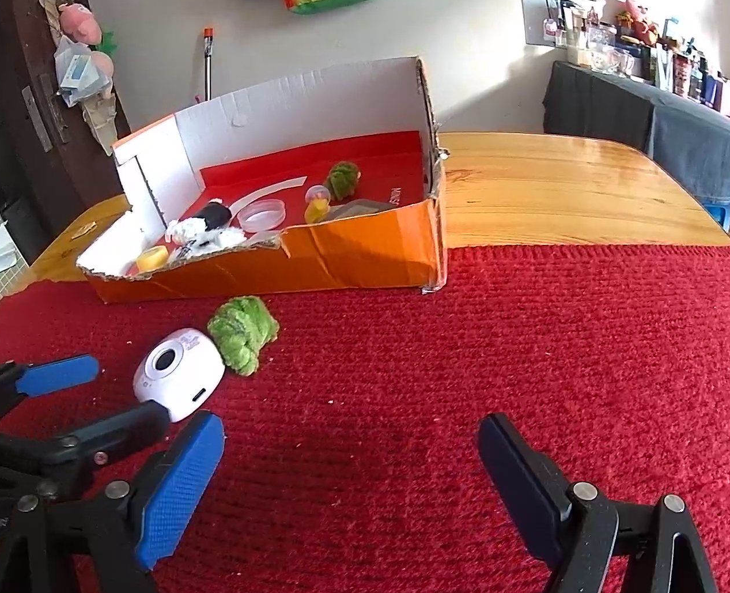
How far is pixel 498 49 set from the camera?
35.68 inches

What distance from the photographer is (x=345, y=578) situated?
9.7 centimetres

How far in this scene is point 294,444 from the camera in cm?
14.1

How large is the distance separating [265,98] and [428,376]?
32.1cm

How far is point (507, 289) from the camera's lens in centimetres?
19.1

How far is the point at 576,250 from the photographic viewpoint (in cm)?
20.7

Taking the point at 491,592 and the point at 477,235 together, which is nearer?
the point at 491,592

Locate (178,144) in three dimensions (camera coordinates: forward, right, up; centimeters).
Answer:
(33.9, -20.8, 17.8)

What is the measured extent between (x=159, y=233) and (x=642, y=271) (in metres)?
0.424

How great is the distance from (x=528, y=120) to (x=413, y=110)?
1.032 m

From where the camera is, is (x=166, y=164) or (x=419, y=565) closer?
(x=419, y=565)

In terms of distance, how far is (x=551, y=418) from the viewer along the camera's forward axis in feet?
0.435

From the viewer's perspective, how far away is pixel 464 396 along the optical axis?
14.8cm

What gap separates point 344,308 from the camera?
19.9 centimetres

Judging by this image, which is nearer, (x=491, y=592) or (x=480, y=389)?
(x=491, y=592)

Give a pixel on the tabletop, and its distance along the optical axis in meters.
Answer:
(552, 193), 0.264 meters

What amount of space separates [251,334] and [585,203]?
27.1 cm

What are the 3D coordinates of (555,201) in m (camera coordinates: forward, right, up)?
(0.255, 0.157, 0.081)
